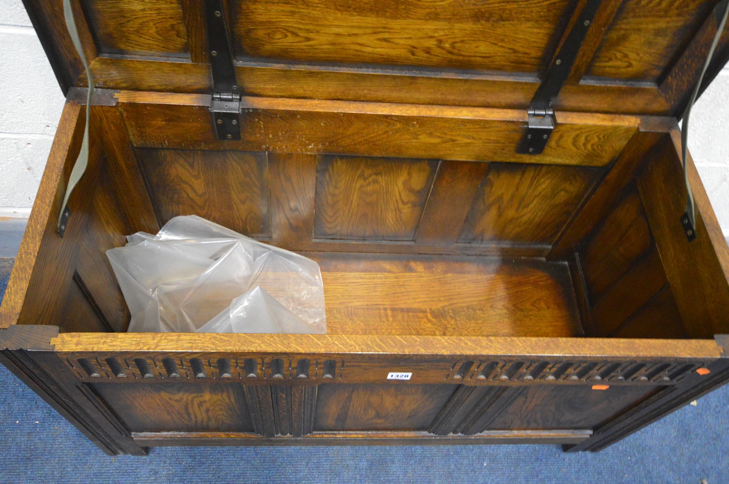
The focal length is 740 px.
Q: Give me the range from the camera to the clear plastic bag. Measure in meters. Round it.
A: 1.3 m, roughly.
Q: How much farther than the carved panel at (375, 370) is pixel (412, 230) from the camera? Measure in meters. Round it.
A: I'd say 0.4 m.
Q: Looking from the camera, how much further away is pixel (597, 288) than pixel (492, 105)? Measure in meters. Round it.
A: It's 0.2 m farther away.
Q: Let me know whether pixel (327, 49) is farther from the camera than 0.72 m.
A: yep
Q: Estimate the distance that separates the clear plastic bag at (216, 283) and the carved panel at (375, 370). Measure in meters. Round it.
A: Roughly 0.4 m in a straight line.
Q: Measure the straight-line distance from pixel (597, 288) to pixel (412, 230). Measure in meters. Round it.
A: Best guess: 0.4 m.
